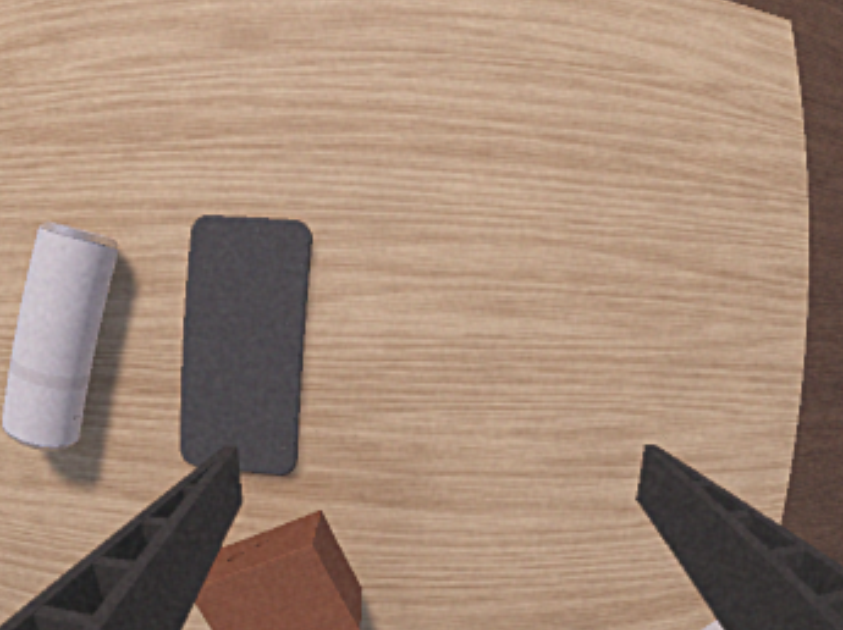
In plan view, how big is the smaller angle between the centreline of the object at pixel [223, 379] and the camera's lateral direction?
85 degrees.
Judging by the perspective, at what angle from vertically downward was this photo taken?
5 degrees.
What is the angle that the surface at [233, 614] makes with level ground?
0 degrees.
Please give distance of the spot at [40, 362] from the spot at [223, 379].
11.3cm.
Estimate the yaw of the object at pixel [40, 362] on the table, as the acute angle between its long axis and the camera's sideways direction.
73 degrees.
